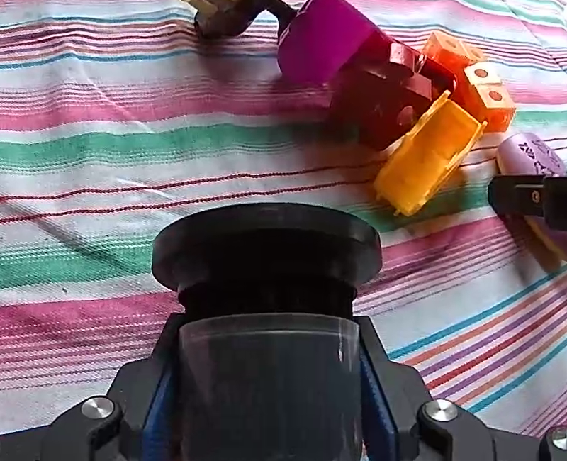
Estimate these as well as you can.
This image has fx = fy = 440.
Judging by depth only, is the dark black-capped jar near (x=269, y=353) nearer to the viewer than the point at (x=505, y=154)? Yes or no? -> yes
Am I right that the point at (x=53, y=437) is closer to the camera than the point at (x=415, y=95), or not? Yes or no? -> yes
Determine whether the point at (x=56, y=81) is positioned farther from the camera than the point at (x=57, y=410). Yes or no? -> yes
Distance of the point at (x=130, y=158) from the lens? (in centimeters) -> about 14.7 cm
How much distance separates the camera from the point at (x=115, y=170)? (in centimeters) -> about 14.3 cm
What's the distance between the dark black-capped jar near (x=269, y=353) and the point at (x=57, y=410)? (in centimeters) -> about 6.3 cm
